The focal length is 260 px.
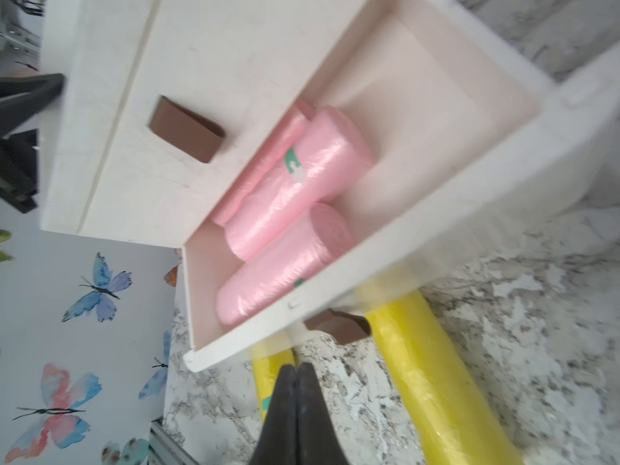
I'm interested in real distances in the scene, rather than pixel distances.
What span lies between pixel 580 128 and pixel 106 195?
0.744 ft

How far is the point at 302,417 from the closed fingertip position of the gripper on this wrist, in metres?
0.027

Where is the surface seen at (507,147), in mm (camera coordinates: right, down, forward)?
(62, -25, 87)

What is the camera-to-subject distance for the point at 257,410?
0.353m

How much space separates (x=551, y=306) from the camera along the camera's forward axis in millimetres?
187

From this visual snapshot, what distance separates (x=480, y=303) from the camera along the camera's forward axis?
8.37 inches

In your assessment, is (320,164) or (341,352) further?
(341,352)

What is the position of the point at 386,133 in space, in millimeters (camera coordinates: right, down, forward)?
(52, -64, 186)

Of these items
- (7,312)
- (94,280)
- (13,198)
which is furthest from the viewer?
(94,280)

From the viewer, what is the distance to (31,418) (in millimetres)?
432

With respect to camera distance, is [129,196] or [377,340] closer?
[129,196]

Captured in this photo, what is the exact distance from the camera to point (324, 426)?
0.217ft

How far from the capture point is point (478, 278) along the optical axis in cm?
21.6

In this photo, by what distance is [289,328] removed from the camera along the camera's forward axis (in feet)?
0.494

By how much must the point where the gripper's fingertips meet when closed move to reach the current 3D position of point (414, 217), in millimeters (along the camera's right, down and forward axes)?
(47, -55, 7)

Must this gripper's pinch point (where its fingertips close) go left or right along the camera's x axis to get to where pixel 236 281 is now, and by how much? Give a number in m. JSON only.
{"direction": "left", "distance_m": 0.053}

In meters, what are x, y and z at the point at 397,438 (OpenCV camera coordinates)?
(0.075, 0.167, 0.235)

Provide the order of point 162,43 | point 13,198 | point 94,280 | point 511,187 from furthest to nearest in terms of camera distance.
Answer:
point 94,280 > point 13,198 > point 162,43 > point 511,187

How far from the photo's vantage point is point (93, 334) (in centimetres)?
51.8

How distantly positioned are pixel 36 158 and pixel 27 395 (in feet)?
1.567

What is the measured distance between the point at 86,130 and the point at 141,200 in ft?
0.187

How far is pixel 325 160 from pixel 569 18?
0.210 m

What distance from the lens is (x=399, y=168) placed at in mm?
178

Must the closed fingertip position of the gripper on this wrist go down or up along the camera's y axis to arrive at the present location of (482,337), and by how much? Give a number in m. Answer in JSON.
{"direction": "down", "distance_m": 0.024}

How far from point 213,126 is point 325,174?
76 mm

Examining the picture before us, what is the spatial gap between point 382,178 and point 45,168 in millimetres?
261
